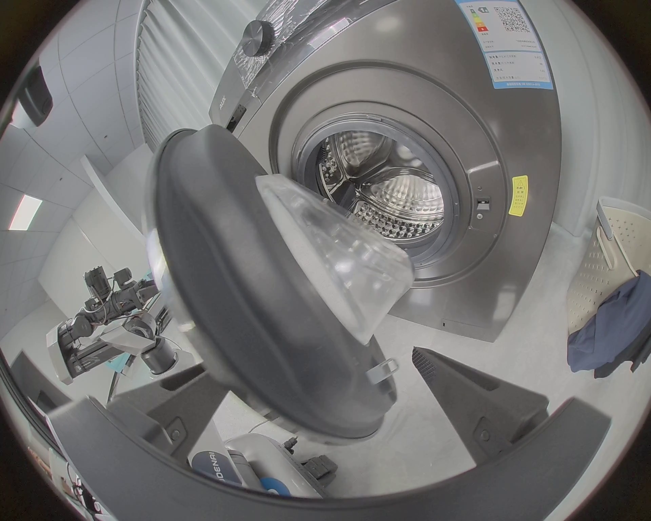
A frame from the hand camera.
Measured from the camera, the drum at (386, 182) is 549 millimeters away.
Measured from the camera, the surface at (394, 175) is 512 millimeters away.
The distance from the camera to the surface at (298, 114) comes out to 231 millimeters.
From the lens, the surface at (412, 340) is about 526 millimeters away.
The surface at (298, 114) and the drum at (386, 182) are 403 millimeters apart.
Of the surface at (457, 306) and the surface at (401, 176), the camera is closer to the surface at (457, 306).
